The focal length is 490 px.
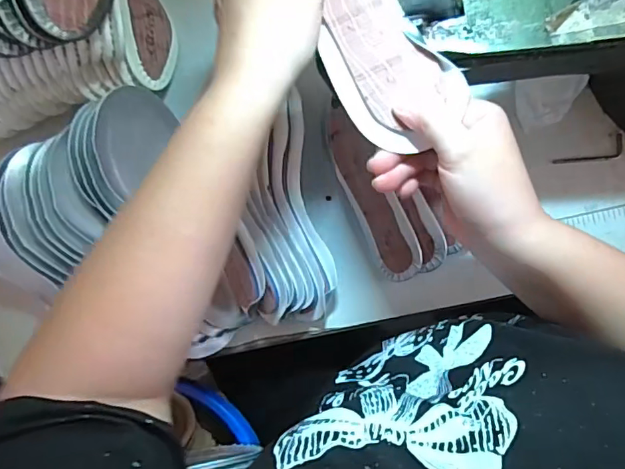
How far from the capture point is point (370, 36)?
1.061 feet

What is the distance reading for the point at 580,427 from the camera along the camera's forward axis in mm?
196

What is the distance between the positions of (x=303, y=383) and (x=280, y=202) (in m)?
0.26

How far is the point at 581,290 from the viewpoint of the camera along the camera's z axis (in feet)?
0.94

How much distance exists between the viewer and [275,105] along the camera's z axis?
327 mm

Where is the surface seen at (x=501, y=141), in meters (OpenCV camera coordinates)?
(0.119, -0.058, 0.291)

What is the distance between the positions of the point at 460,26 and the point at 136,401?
12.32 inches

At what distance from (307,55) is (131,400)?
0.24 m

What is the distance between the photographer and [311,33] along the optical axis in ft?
1.07

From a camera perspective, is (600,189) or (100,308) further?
(600,189)

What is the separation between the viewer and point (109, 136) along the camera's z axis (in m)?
0.49

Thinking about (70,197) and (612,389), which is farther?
(70,197)

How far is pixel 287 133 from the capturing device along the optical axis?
19.39 inches

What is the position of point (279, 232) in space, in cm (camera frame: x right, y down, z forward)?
(-2.6, -0.2, 48.6)

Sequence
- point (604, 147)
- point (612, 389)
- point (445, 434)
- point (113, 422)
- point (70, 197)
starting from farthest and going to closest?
1. point (70, 197)
2. point (604, 147)
3. point (113, 422)
4. point (445, 434)
5. point (612, 389)

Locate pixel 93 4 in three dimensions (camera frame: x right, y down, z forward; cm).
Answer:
(-17.0, -18.5, 43.0)

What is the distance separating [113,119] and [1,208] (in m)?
0.13

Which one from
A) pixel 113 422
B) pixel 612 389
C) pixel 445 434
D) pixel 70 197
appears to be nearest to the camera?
pixel 612 389

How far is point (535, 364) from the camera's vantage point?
0.785ft

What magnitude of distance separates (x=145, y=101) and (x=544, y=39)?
1.212 ft

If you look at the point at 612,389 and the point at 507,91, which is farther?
the point at 507,91

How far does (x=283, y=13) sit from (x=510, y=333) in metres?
0.25

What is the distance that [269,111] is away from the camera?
0.32 meters
